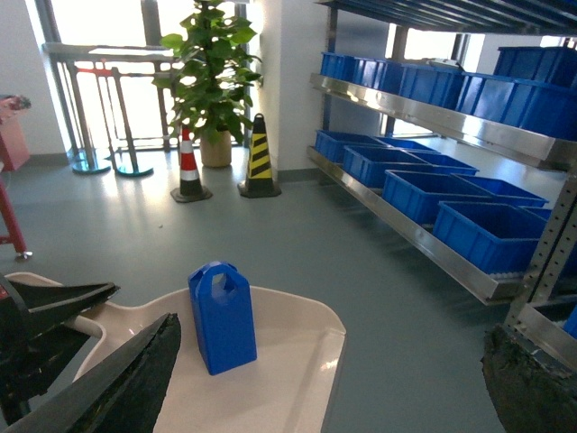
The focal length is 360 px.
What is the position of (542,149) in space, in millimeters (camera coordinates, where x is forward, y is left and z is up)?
(1135, -786, 238)

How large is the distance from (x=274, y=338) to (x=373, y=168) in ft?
6.407

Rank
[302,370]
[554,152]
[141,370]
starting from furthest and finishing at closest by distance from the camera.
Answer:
1. [554,152]
2. [302,370]
3. [141,370]

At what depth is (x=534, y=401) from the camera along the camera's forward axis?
0.243 ft

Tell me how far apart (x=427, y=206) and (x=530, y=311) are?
65.0 centimetres

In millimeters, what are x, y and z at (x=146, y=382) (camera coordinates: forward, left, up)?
(80, 33, -35)

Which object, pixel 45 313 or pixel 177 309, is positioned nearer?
pixel 45 313

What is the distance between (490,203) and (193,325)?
5.691ft

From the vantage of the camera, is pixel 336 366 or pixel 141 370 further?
pixel 336 366

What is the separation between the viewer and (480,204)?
5.544 ft

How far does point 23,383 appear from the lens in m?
0.267

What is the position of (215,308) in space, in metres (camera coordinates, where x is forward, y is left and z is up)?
(0.300, 0.067, -0.071)

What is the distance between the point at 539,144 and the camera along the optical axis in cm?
114.2

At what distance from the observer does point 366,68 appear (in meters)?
2.164

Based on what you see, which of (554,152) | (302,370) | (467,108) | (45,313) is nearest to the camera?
(45,313)

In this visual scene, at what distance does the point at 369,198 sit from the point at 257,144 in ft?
3.558

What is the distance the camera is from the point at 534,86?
3.792 ft

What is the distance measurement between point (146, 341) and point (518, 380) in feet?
0.275

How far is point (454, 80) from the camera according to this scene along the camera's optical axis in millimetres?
1486

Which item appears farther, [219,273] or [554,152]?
[554,152]

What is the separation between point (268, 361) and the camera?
32.6cm

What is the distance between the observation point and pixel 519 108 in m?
1.208

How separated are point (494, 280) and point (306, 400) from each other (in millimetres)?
1289
